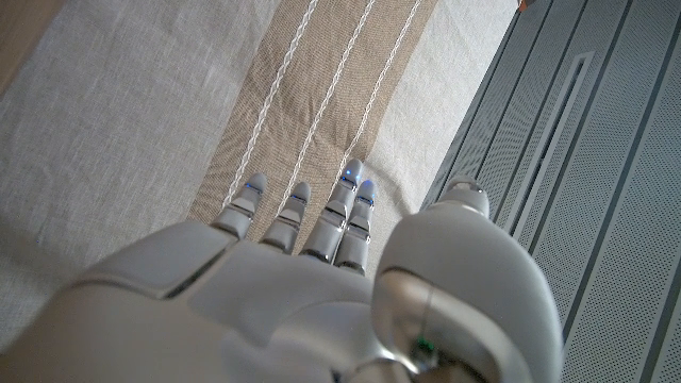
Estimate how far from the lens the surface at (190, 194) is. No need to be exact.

0.45 meters

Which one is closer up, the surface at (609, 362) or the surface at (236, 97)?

the surface at (236, 97)

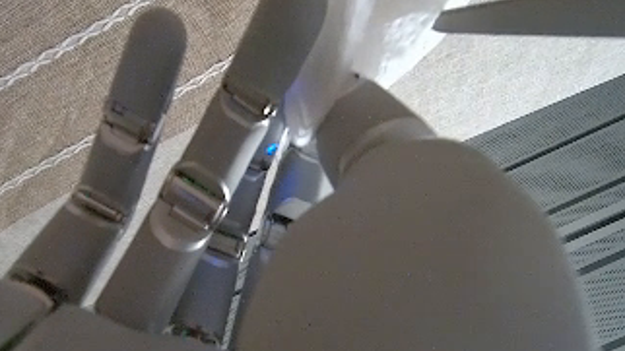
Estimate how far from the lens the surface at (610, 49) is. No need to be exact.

0.79 meters

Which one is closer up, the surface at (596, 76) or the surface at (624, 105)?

the surface at (596, 76)

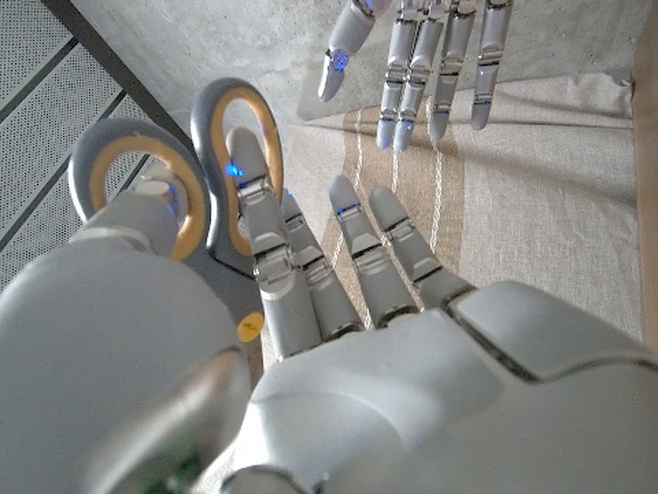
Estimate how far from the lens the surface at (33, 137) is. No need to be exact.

0.94 meters

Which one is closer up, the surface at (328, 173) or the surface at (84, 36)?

the surface at (328, 173)

